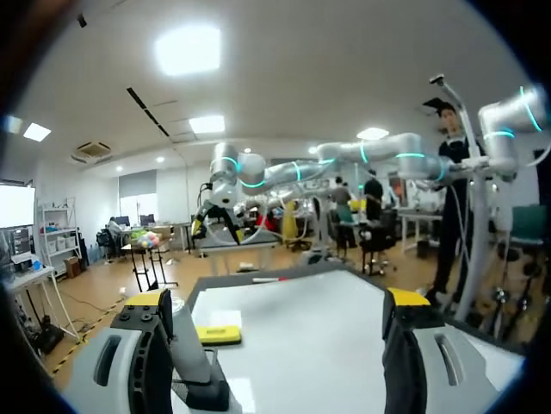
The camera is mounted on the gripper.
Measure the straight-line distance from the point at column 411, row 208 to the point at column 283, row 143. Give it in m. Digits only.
3.32
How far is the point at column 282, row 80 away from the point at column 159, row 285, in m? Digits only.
3.35
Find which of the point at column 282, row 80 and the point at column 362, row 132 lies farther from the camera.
point at column 362, row 132
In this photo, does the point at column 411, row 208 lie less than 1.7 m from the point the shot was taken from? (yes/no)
No
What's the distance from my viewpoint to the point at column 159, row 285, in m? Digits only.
2.15
